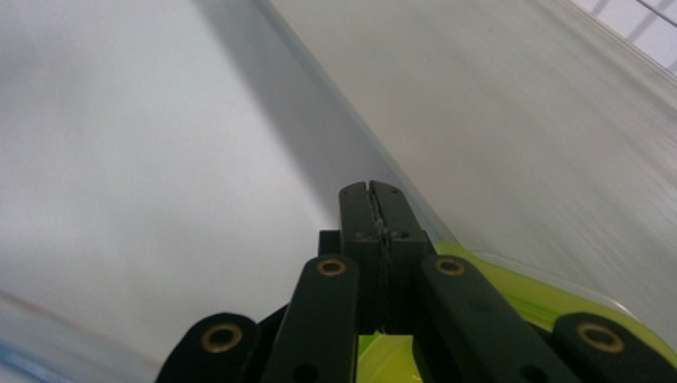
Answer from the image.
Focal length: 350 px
How much distance separates the camera from the point at column 439, row 193?
a: 15 centimeters
b: 28 centimeters
Answer:
a
Camera-to-point at column 407, row 278 range?
a: 12 centimeters
b: 5 centimeters
c: 8 centimeters
d: 3 centimeters
Answer:
c
how much behind the point at column 567, row 209 is the point at column 195, row 177
a: 1 centimeter
b: 3 centimeters
Answer:
b
Tell me how far into the scene the point at column 211, row 351 sits, measured from the camera.
a: 10 centimeters
b: 5 centimeters
Answer:
b
Quick sanity check: the point at column 170, row 334 more than 20 centimeters out from the camera?
a: No
b: Yes
Answer:
a
Tell me how far it is between the point at column 567, row 209 and the point at column 439, row 193.
a: 11 centimeters
b: 3 centimeters
c: 23 centimeters
d: 5 centimeters
Answer:
d
